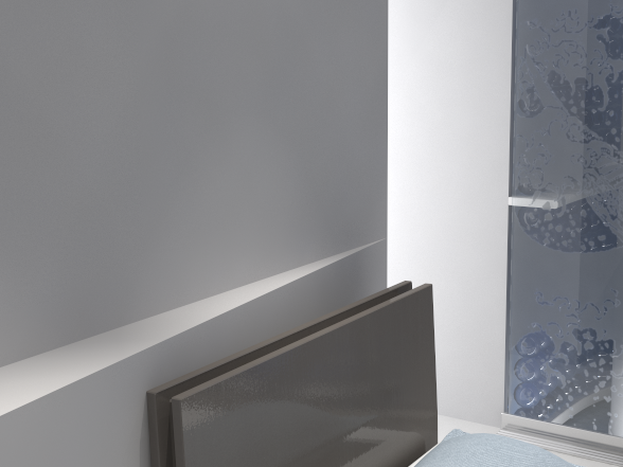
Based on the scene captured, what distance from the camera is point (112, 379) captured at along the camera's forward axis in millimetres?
1597

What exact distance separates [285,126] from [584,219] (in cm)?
155

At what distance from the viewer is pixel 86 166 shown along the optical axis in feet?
5.57

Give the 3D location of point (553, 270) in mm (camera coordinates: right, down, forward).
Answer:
(872, 132, 3472)

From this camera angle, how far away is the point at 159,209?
74.1 inches

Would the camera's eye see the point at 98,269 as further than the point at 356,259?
No

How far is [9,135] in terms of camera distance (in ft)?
5.05

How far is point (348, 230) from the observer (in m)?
2.54

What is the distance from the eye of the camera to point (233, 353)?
197 cm

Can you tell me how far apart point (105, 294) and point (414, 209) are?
2145 millimetres

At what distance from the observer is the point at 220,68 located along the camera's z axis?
2.01 metres

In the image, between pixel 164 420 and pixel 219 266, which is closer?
pixel 164 420

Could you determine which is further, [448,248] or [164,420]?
[448,248]

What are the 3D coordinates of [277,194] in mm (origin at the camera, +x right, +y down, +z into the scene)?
(-82, -94, 2237)

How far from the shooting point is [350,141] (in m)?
2.51

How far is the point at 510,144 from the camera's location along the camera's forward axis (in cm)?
351

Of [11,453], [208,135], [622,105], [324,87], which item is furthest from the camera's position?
[622,105]

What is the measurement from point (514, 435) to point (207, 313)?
80.6 inches

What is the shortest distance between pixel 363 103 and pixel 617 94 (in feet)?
3.75

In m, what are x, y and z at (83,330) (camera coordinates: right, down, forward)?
(-0.42, 0.18, 1.73)

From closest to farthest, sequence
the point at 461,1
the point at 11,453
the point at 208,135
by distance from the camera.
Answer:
the point at 11,453 → the point at 208,135 → the point at 461,1

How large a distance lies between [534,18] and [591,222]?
749 millimetres

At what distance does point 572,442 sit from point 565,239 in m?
0.75
